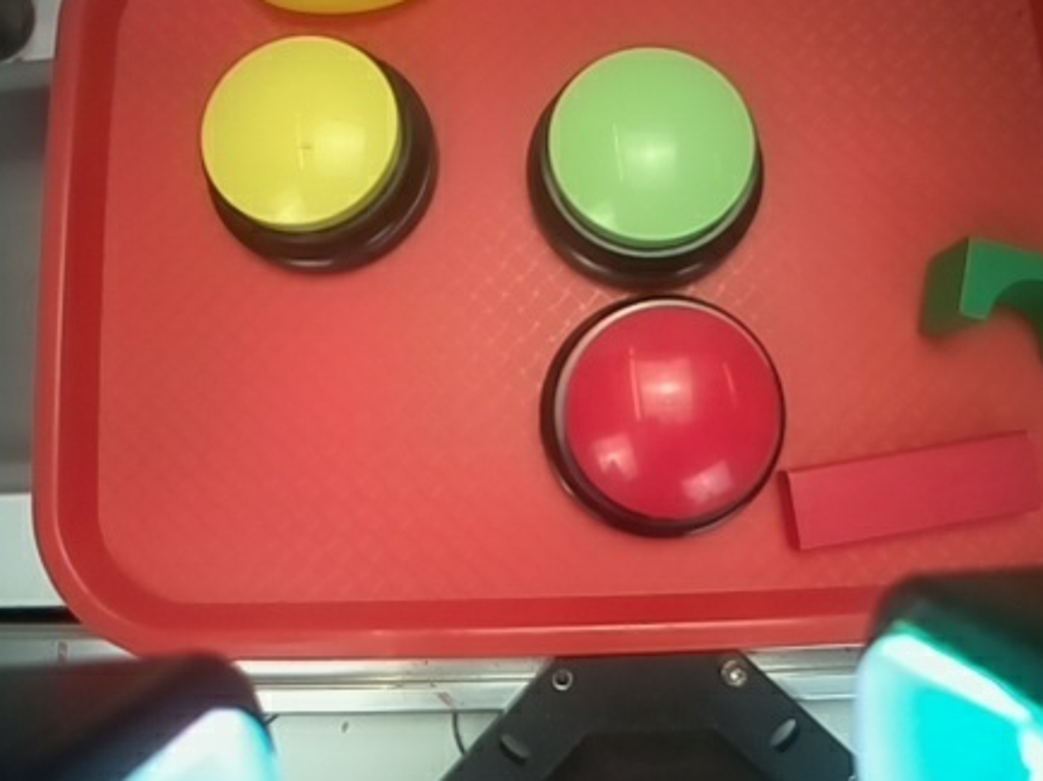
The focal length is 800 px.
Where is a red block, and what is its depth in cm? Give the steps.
Pixel: (914, 491)
Edges: (792, 512), (1039, 470)
Size in pixels = sqrt((1039 - 792)^2 + (512 - 470)^2) = 251 px
Physical size ≈ 9.4 cm
Distance = focal length * physical size / size in pixels = 800 * 9.4 / 251 = 30.0 cm
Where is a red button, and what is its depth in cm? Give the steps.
Pixel: (666, 409)
Edges: (664, 299), (664, 534)
Size in pixels = 534 - 299 = 235 px
Physical size ≈ 8.1 cm
Distance = focal length * physical size / size in pixels = 800 * 8.1 / 235 = 27.6 cm
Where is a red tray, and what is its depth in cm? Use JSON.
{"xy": [330, 529], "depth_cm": 28.9}
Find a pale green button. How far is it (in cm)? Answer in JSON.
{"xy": [647, 152], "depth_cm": 26.9}
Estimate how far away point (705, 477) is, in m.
0.269
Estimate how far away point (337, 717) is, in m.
0.290
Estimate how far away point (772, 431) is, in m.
0.275
